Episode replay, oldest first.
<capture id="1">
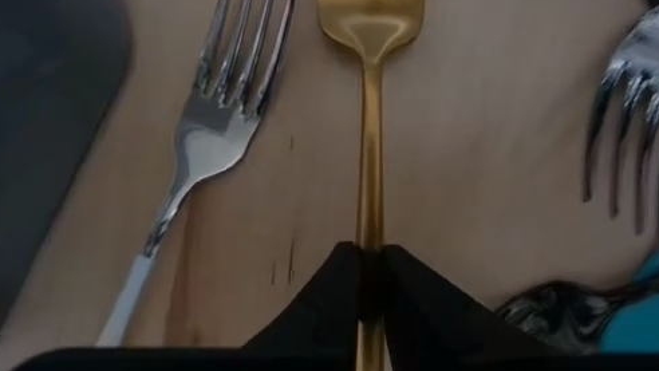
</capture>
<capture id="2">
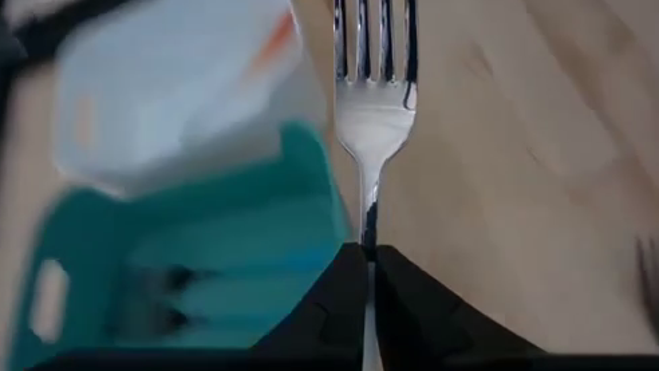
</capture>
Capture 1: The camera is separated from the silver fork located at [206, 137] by 12 cm.
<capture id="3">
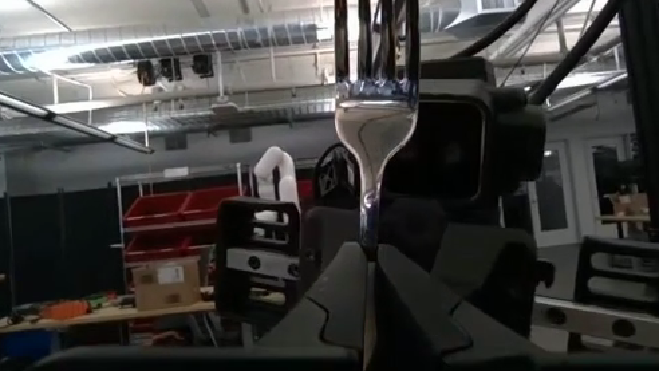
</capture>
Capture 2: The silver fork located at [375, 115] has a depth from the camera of 11 cm.
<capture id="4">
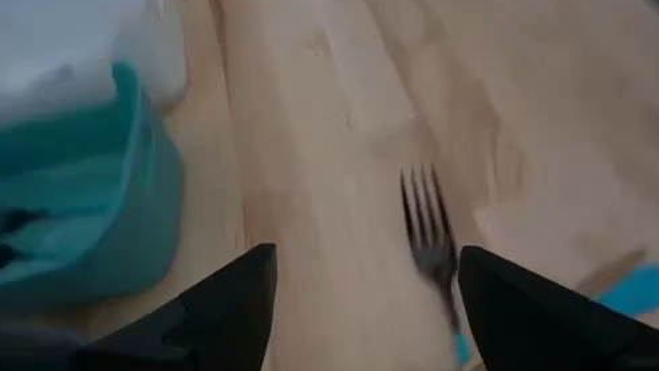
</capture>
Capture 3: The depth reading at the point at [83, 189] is 457 cm.
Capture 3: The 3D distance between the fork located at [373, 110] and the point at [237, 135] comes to 526 cm.
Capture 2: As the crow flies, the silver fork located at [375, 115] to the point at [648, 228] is 22 cm.
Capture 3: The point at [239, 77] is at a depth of 487 cm.
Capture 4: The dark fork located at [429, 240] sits 25 cm from the camera.
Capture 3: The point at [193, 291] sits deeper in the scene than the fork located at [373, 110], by 259 cm.
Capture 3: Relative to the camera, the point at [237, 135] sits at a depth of 522 cm.
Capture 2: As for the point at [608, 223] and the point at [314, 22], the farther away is the point at [314, 22].
